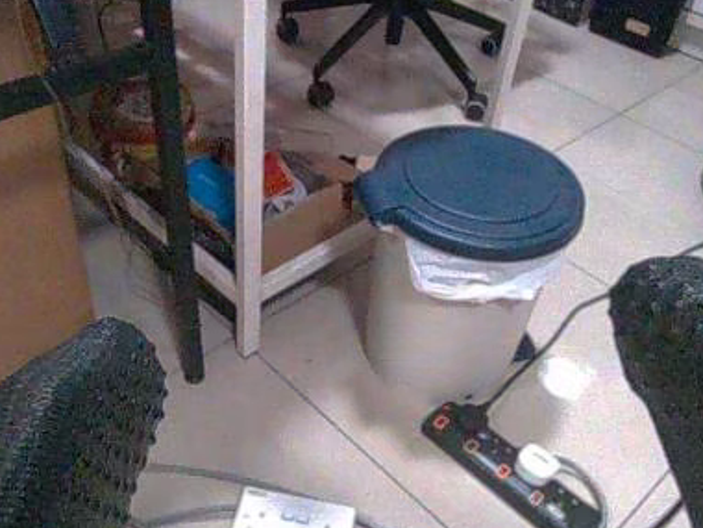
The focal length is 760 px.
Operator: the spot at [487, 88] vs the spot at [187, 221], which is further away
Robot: the spot at [487, 88]
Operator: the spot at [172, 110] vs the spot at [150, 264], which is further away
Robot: the spot at [150, 264]
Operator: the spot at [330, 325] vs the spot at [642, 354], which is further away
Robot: the spot at [330, 325]
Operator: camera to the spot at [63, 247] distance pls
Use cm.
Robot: 92.5 cm
